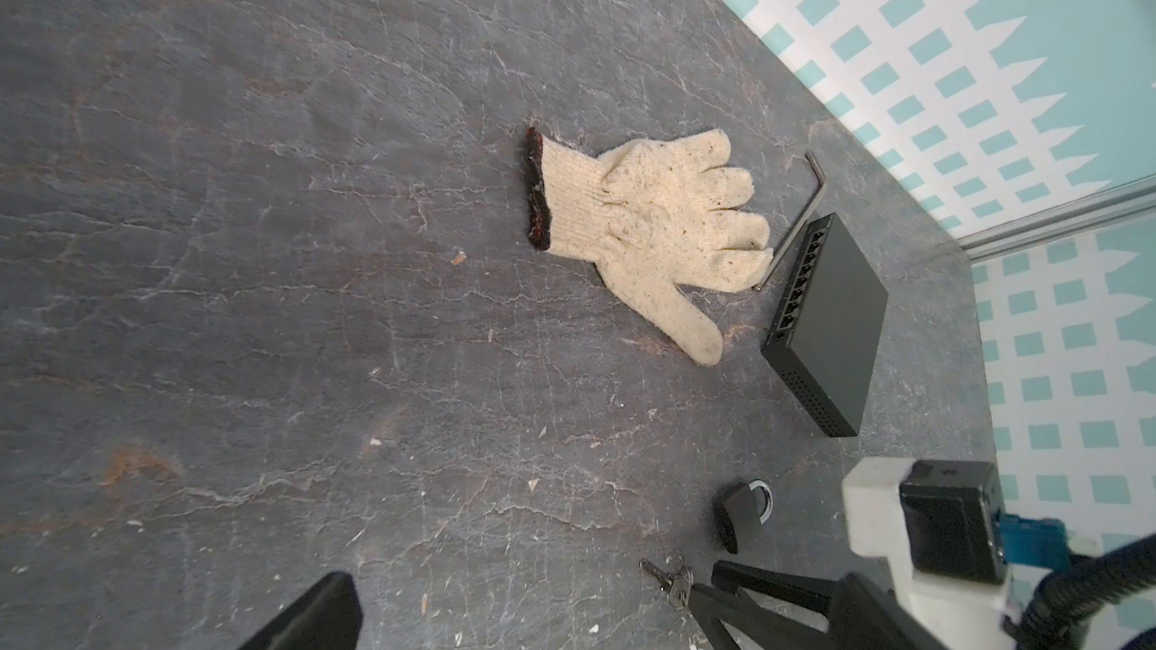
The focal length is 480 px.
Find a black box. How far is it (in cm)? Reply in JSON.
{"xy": [821, 341], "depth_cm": 37.1}
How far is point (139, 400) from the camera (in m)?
0.162
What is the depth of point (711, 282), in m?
0.342
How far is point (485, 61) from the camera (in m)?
0.272
